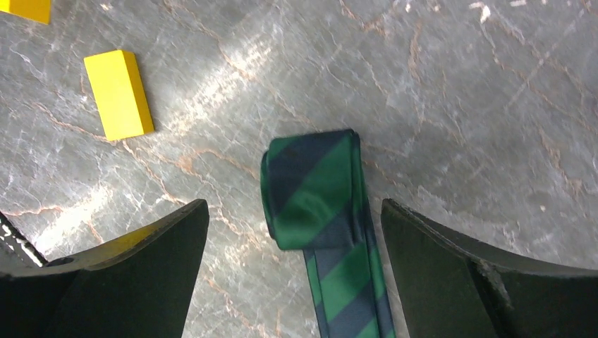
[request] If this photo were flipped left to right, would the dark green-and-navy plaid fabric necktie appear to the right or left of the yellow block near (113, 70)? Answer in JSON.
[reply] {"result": "left"}
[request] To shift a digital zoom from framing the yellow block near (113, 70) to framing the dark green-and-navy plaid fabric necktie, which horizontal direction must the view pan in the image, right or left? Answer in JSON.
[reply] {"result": "right"}
